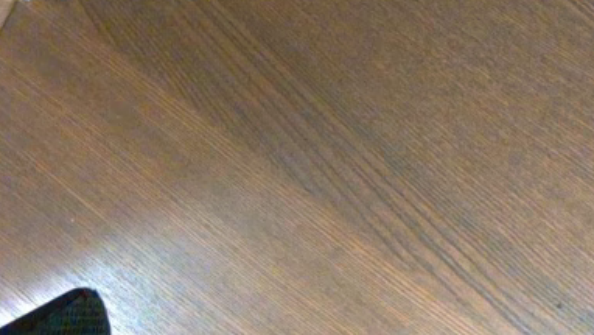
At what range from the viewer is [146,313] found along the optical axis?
1.151 feet

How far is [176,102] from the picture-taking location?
32.4 centimetres

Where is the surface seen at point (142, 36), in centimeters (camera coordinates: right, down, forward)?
(-9.6, -8.2, 32.5)

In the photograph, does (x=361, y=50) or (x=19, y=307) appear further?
(x=19, y=307)

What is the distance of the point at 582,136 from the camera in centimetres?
25.6

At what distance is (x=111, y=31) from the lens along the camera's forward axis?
331 millimetres

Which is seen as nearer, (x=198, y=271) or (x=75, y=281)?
(x=198, y=271)

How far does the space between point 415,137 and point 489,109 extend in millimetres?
44

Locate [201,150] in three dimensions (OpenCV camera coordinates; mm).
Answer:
(-58, -11, 324)

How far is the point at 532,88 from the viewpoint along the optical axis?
0.260m

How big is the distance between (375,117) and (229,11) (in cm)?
10.9

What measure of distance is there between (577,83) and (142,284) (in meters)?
0.293

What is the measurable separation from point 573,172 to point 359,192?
120 millimetres

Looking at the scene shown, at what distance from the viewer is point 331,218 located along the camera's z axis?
0.998ft

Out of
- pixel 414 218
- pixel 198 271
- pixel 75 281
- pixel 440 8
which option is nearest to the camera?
pixel 440 8

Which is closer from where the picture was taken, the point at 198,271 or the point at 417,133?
the point at 417,133

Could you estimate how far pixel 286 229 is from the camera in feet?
1.029

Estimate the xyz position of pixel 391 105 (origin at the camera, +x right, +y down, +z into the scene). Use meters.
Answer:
(0.054, -0.036, 0.285)

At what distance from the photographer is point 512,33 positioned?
25.9 centimetres

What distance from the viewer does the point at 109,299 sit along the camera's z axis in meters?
0.358

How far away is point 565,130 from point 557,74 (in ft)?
0.101

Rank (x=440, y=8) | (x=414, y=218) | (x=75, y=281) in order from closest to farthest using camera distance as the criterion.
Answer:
(x=440, y=8), (x=414, y=218), (x=75, y=281)

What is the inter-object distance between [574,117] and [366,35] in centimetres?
12.4
